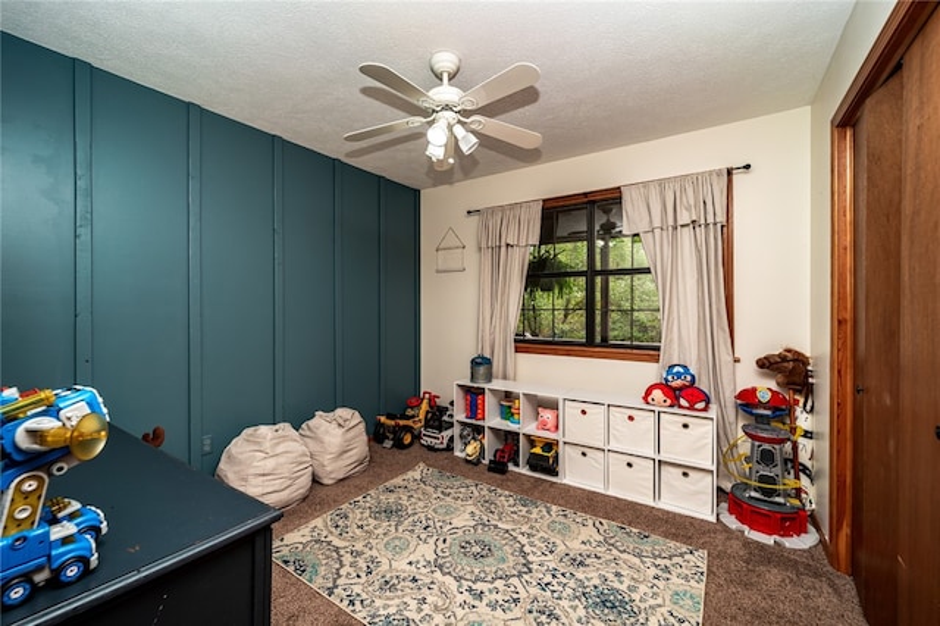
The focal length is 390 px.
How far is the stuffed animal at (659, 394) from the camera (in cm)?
278.3
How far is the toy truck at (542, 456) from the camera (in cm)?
311.5
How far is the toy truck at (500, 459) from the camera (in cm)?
323.6
